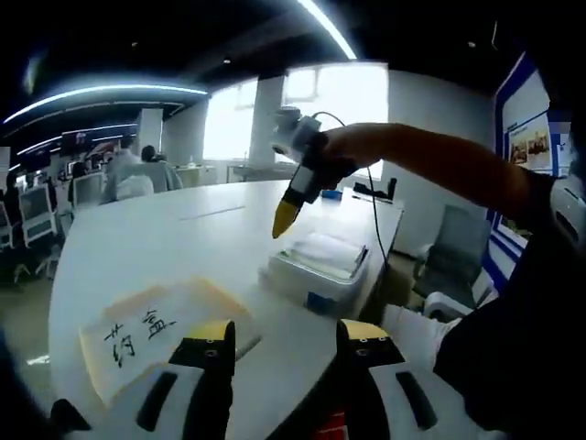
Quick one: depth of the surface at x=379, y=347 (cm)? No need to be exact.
I'd estimate 7 cm.

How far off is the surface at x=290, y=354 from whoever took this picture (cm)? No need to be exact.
Somewhere near 20 cm.

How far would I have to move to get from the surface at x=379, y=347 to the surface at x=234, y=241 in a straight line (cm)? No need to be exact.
Somewhere around 44 cm.

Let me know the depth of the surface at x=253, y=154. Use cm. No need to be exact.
The camera is 308 cm from the surface at x=253, y=154.

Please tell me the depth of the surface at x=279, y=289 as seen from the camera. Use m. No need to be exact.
Roughly 0.31 m from the viewpoint.

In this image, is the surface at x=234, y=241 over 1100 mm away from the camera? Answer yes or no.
no

